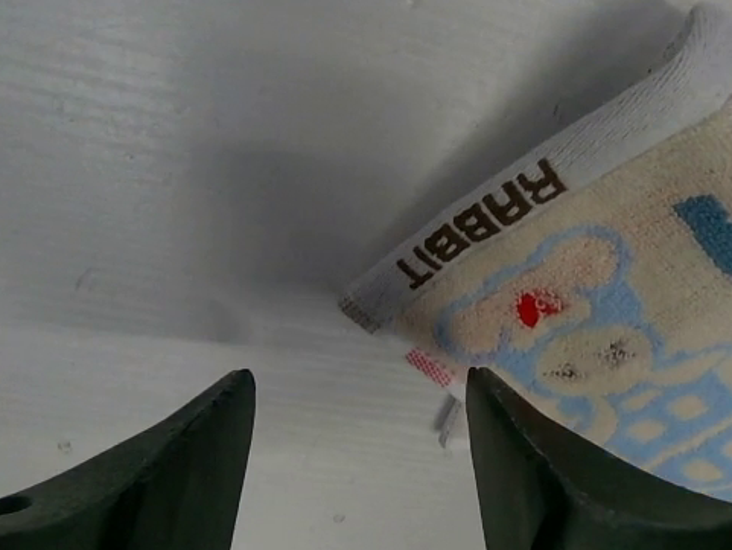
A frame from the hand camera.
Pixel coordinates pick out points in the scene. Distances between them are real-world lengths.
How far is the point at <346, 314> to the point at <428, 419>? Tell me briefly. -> Estimated: 2.0 inches.
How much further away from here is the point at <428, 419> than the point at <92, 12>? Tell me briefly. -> Something like 2.7 inches.
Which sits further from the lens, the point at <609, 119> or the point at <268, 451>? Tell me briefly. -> The point at <268, 451>, I'd say.
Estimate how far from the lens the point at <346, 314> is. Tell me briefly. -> I'd estimate 6.1 inches.
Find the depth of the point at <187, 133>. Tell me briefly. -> The point at <187, 133> sits about 5.1 inches away.
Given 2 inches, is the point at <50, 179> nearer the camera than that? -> no
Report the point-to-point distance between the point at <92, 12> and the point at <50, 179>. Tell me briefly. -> 1.5 inches
